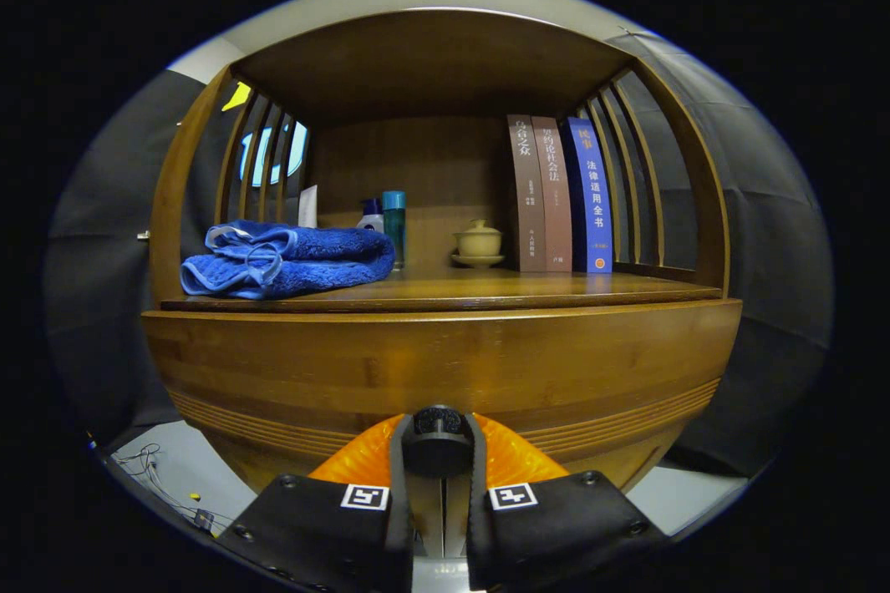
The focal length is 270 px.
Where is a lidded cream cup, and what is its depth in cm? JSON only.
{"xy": [478, 242], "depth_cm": 38.8}
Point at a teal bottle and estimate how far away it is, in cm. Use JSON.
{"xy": [394, 225], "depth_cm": 39.4}
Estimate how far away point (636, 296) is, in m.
0.144
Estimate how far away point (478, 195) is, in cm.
46.4
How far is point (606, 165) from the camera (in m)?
0.304
